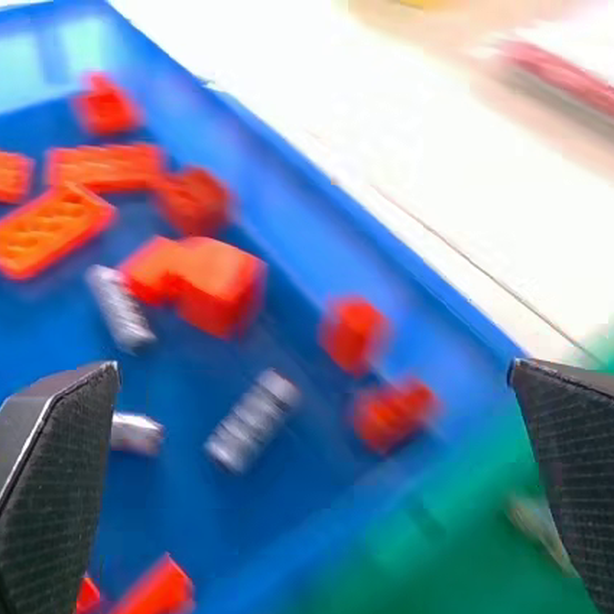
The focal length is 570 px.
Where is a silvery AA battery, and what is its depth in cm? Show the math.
Pixel: (249, 426)
Endpoints: (235, 406), (272, 436)
Apparent span = sqrt((272 - 235)^2 + (436 - 406)^2) = 48 px
Real span: about 2.0 cm
Depth = focal length * real span / apparent span = 570 * 2.0 / 48 = 23.8 cm
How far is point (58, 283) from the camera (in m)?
0.27
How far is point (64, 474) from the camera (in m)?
0.07
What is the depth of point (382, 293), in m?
0.23
